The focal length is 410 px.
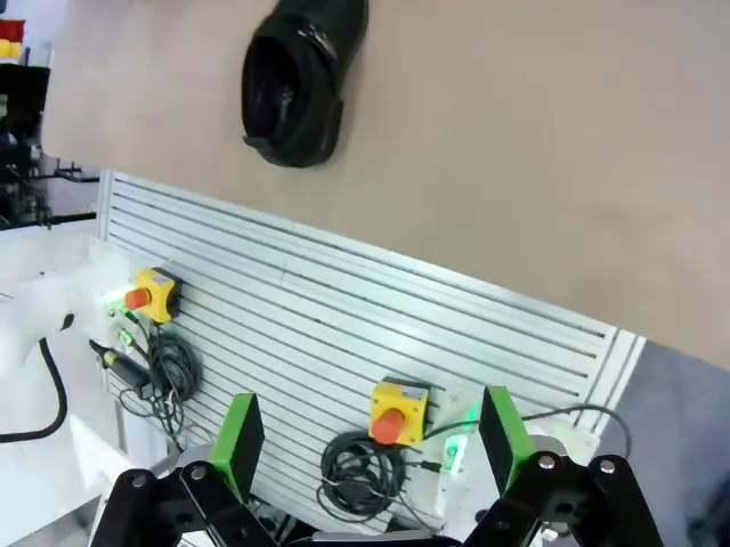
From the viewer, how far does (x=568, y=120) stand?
33.5 centimetres

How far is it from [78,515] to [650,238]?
106.2 centimetres

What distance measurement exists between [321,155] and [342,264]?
234mm

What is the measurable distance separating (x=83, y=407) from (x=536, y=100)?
238.8cm

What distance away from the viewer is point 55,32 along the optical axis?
6.118 feet

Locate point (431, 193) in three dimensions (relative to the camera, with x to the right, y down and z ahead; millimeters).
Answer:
(64, -87, 398)

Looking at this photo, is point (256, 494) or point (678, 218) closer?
point (678, 218)

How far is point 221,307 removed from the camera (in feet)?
2.311

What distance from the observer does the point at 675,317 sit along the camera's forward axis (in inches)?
13.03

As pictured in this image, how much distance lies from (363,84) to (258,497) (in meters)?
0.808

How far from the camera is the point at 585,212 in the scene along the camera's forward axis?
0.347m

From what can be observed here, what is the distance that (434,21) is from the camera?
1.166ft

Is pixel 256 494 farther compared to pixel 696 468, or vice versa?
pixel 696 468

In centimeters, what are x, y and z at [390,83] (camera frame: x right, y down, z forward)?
(2.4, -20.0, 38.7)

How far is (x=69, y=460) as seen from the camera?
5.018 ft

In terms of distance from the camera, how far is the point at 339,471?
2.120 feet

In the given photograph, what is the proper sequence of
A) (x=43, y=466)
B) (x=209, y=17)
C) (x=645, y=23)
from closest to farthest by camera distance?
(x=645, y=23)
(x=209, y=17)
(x=43, y=466)
